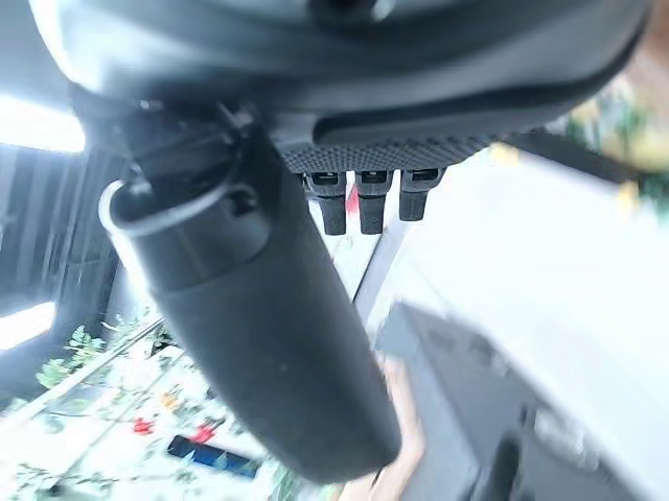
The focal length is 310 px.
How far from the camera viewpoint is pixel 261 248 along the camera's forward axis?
61 millimetres

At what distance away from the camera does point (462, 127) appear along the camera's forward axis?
6.2 centimetres

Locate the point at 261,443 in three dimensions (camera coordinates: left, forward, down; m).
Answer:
(0.019, 0.084, 0.050)

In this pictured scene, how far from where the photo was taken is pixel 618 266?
83.1cm

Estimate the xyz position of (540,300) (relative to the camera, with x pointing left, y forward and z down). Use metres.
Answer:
(-0.706, 1.059, 0.138)

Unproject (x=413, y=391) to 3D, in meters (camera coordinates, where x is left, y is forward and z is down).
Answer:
(-0.238, 0.921, 0.391)

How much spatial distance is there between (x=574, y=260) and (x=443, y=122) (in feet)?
3.858

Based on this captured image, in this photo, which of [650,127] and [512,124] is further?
[650,127]

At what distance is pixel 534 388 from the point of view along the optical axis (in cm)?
96.0

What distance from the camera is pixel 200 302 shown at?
6.2cm

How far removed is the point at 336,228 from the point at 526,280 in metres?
1.214

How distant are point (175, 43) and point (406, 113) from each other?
40 millimetres

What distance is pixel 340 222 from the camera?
0.180 meters

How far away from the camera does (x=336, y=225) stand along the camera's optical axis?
7.12 inches

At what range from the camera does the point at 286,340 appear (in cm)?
6.8

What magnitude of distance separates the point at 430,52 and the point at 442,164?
5.1cm

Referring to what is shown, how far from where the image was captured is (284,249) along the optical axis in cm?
6.5

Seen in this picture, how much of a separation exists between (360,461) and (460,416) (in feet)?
2.495

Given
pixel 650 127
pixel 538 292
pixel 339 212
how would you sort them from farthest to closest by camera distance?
pixel 538 292 → pixel 650 127 → pixel 339 212

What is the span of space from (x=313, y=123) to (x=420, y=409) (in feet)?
3.020

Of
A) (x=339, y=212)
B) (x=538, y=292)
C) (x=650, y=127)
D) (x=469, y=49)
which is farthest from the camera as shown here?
(x=538, y=292)

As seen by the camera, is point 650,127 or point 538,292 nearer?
point 650,127

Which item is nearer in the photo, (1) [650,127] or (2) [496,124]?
(2) [496,124]
